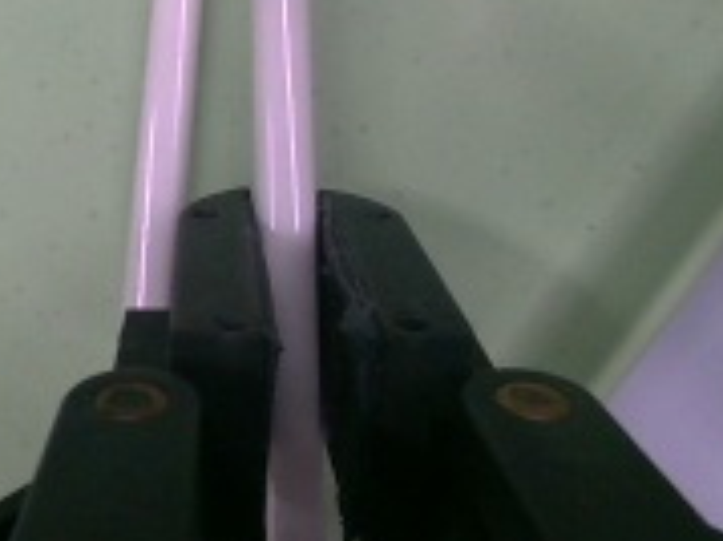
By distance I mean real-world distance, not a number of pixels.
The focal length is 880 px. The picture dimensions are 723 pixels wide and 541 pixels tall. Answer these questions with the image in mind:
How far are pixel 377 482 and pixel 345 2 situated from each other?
0.195 feet

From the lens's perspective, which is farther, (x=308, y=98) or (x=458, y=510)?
(x=308, y=98)

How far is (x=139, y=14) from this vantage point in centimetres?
10.5

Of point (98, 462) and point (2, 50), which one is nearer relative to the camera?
point (98, 462)

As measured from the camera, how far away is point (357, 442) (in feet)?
0.26

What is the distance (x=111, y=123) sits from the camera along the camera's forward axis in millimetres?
106

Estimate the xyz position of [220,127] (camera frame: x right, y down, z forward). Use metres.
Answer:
(-0.018, -0.018, 0.108)

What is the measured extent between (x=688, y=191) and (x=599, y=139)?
1.2 cm

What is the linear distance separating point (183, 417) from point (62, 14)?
0.06 metres

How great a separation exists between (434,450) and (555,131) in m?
0.05

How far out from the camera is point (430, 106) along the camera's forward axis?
11.0cm

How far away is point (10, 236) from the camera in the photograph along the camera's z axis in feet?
0.35

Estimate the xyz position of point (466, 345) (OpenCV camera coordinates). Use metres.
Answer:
(0.008, 0.006, 0.076)

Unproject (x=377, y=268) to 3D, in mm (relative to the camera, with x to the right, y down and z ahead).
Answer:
(1, 0, 83)

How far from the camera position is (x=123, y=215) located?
10.8 cm

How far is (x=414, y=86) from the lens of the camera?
11.0 centimetres

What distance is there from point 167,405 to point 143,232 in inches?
1.70

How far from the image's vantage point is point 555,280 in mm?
114

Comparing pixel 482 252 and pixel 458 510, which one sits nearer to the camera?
pixel 458 510

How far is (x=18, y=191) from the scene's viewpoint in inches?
4.17

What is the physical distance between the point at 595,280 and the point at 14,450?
76mm
